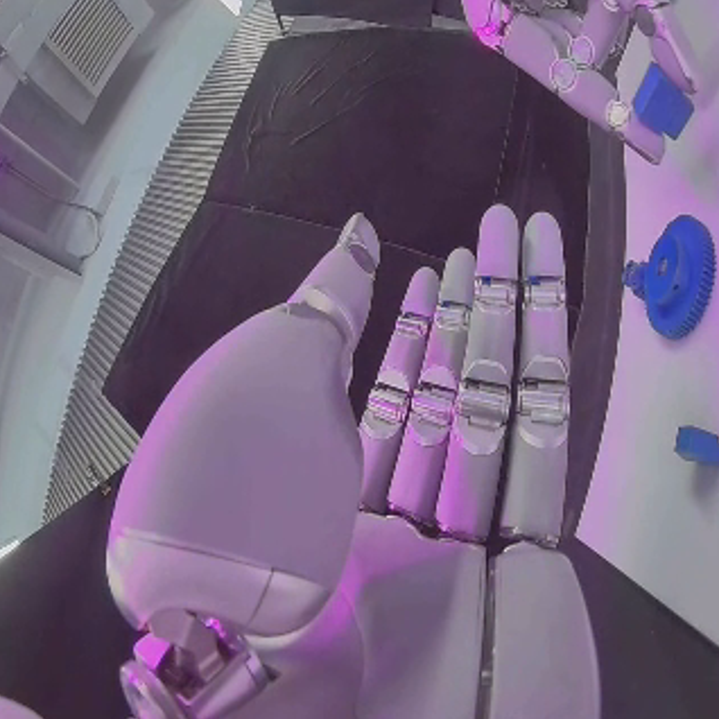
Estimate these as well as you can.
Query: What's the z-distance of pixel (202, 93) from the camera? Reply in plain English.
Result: In camera coordinates, pixel (202, 93) has a depth of 1.43 meters.
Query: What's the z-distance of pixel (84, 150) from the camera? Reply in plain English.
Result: In camera coordinates, pixel (84, 150) has a depth of 1.34 meters.
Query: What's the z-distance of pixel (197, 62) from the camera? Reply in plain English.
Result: In camera coordinates, pixel (197, 62) has a depth of 1.47 meters.
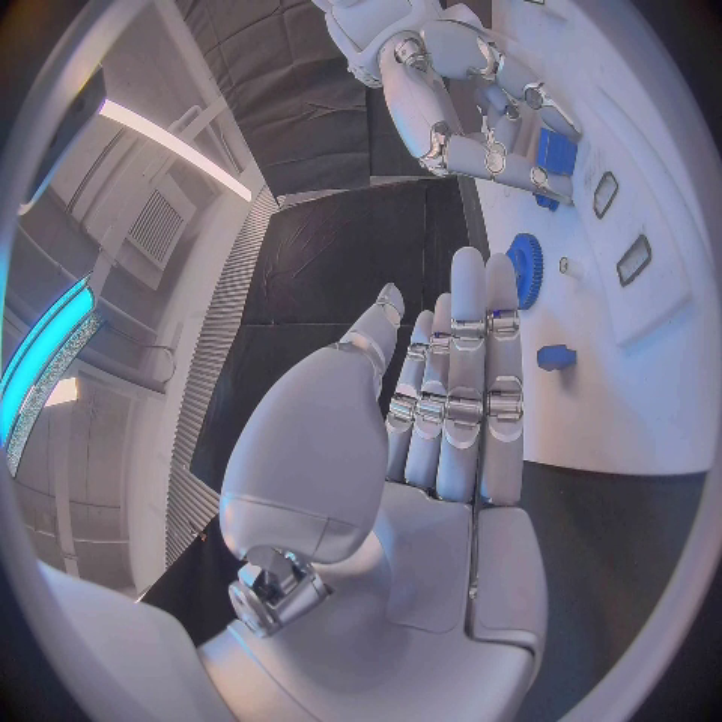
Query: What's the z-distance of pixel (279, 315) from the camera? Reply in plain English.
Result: In camera coordinates, pixel (279, 315) has a depth of 1.11 meters.
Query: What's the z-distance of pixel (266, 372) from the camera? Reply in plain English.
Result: In camera coordinates, pixel (266, 372) has a depth of 1.02 meters.
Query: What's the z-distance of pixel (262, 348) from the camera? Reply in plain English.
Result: In camera coordinates, pixel (262, 348) has a depth of 1.08 meters.
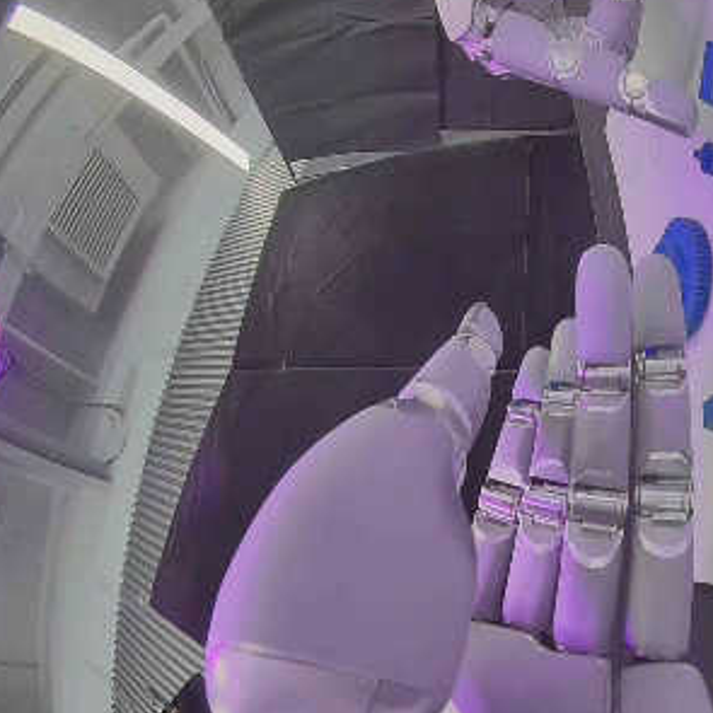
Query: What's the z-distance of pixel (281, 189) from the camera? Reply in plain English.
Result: In camera coordinates, pixel (281, 189) has a depth of 1.86 meters.
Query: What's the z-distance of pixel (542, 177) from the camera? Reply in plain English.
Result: In camera coordinates, pixel (542, 177) has a depth of 0.86 meters.
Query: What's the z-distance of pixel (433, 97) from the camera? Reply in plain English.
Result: In camera coordinates, pixel (433, 97) has a depth of 1.06 meters.
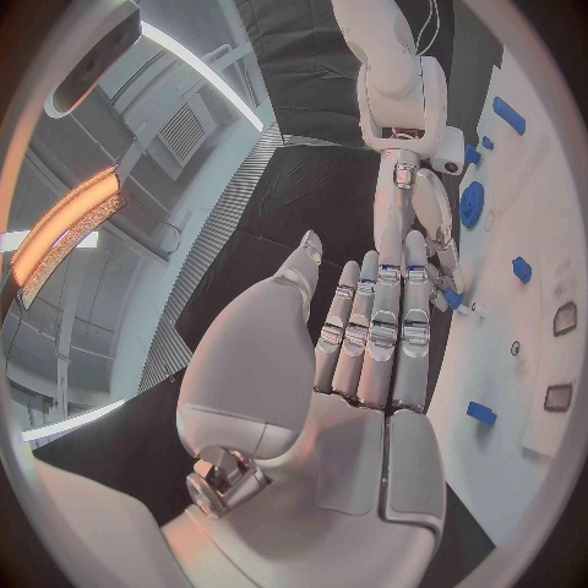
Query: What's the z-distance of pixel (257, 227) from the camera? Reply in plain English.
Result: In camera coordinates, pixel (257, 227) has a depth of 1.20 meters.
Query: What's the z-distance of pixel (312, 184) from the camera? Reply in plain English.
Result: In camera coordinates, pixel (312, 184) has a depth of 1.09 meters.
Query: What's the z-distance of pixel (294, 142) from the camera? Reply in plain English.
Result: In camera coordinates, pixel (294, 142) has a depth of 1.41 meters.
